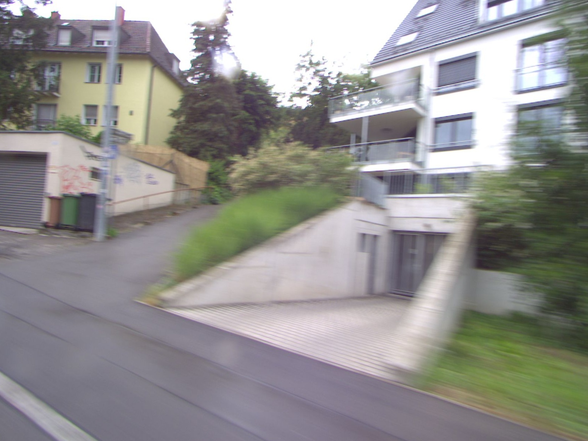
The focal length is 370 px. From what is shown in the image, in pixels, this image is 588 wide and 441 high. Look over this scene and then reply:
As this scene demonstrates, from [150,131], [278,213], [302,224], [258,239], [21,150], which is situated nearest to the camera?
[258,239]

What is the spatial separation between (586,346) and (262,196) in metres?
8.37

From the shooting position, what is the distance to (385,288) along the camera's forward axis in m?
13.8

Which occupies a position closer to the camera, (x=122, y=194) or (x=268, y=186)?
(x=268, y=186)

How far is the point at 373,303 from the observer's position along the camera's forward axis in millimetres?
10566

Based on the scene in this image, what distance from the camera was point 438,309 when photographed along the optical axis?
4820 millimetres

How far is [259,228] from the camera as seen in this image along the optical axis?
25.1ft

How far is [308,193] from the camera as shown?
10.2 m

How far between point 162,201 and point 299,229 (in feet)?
33.6

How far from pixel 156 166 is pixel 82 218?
28.2 feet

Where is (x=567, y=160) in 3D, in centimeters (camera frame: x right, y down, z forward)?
(465, -98, 617)

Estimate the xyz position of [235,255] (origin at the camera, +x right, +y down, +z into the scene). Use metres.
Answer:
(-1.14, 0.66, 7.22)

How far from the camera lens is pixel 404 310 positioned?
9844 mm

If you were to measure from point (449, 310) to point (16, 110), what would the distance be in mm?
24527

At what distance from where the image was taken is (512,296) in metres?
7.59

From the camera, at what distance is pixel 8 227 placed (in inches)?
472

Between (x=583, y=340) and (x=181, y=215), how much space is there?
1289cm

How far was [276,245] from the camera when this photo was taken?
782 cm

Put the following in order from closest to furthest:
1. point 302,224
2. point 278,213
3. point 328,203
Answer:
point 278,213
point 302,224
point 328,203

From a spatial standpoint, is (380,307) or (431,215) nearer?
(380,307)

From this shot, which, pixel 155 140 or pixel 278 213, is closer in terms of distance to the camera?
pixel 278 213

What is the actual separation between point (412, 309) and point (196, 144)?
51.2 ft

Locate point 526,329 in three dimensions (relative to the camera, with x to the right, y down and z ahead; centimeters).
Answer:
(412, 185, 639)
